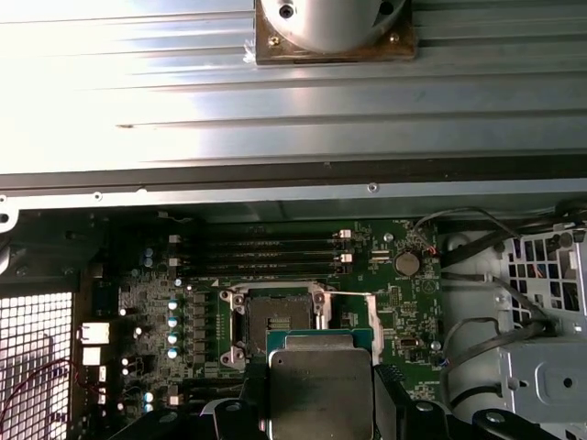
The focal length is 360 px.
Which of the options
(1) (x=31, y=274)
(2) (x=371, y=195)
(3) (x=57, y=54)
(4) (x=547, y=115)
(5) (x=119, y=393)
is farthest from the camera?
(3) (x=57, y=54)

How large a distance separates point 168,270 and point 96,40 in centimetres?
25.6

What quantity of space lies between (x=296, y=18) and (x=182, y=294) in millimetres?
273

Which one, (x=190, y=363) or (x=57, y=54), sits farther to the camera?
(x=57, y=54)

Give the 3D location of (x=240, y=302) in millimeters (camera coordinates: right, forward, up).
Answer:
(-46, 316, -67)

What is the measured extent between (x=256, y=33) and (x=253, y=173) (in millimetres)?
249

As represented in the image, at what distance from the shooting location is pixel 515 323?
31.3 cm

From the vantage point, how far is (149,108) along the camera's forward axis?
36.3cm

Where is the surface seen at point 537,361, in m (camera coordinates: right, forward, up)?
(0.157, 0.231, -0.088)

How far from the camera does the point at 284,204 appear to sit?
0.25 metres

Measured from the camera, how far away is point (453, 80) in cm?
35.6

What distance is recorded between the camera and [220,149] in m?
0.35

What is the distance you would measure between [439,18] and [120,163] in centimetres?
35.3

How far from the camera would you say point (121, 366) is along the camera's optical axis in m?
0.31

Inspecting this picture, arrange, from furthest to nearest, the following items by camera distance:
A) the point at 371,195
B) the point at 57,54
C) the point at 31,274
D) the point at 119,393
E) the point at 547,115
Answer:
the point at 57,54, the point at 547,115, the point at 119,393, the point at 31,274, the point at 371,195

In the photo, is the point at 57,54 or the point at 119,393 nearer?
the point at 119,393

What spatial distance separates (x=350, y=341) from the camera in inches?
5.96

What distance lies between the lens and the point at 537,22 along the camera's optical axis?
359 millimetres

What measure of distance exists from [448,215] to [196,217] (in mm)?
222

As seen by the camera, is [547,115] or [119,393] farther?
[547,115]

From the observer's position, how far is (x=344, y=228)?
324 millimetres

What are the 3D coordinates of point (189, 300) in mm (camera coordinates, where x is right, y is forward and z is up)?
(-93, 322, -67)

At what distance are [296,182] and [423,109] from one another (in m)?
0.23
